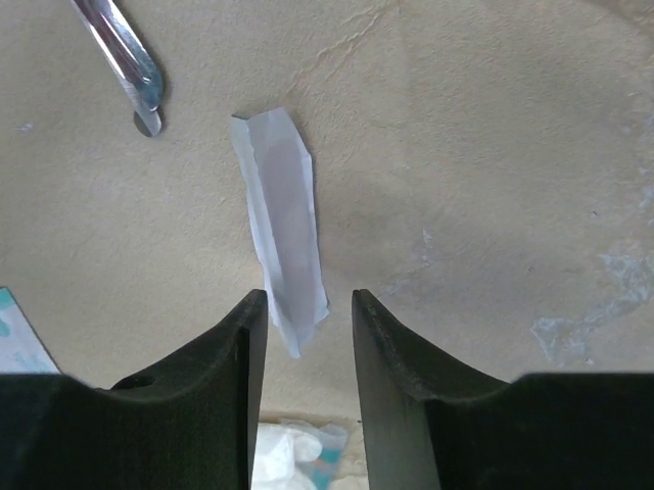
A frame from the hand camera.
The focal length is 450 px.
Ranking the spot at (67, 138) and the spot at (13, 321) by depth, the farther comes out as the spot at (13, 321).
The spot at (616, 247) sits 18 centimeters from the camera.
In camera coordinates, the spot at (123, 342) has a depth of 19 centimeters.
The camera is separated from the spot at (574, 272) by 18 centimeters.
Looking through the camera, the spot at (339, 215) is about 17 centimeters away.
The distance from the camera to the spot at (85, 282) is 18 centimeters.
